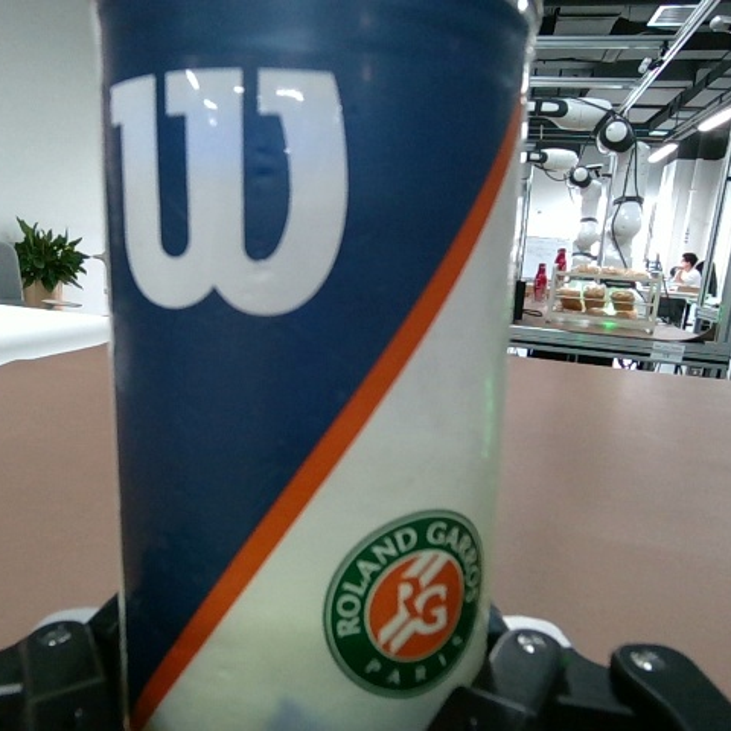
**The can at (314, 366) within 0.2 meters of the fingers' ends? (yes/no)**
yes

